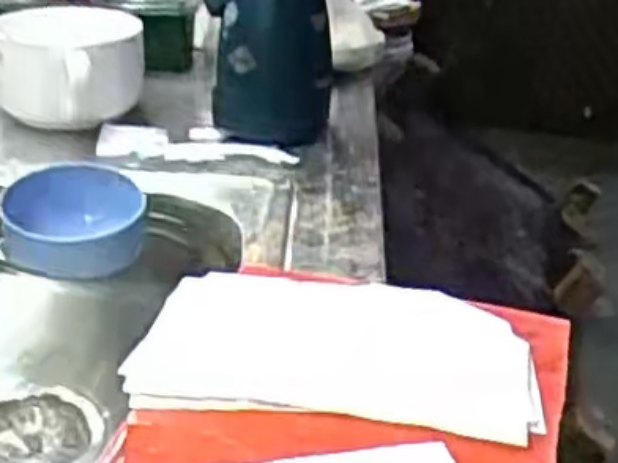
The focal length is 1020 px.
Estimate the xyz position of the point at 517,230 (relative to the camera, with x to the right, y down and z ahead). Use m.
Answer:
(0.521, -0.002, 2.543)

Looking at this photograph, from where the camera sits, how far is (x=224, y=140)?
37.39 inches

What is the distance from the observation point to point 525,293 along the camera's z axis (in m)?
2.19

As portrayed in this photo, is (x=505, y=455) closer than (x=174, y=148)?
Yes

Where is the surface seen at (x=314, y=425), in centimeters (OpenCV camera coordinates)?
(0.3, 10.0, 52.5)

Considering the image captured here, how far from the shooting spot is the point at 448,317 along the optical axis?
651 mm

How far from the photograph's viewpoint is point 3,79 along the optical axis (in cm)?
95.3

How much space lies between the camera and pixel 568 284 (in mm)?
2260

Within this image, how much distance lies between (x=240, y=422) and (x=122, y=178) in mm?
334

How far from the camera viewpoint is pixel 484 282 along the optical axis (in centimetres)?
208.4

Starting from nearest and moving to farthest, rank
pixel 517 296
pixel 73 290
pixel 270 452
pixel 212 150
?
pixel 270 452 → pixel 73 290 → pixel 212 150 → pixel 517 296

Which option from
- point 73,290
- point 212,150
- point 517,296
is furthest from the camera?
point 517,296

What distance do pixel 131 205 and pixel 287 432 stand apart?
0.34m

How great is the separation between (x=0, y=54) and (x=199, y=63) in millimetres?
300

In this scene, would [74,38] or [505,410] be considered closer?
[505,410]

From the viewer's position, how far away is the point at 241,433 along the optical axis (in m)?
0.52

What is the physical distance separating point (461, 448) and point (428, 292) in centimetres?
14.9

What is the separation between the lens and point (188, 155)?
3.049 feet

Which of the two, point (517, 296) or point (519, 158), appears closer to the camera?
point (517, 296)

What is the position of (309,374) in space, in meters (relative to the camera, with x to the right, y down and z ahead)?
(0.000, 0.096, 0.688)

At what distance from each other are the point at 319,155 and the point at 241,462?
466mm

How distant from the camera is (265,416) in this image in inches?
20.85

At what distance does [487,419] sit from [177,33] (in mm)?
591
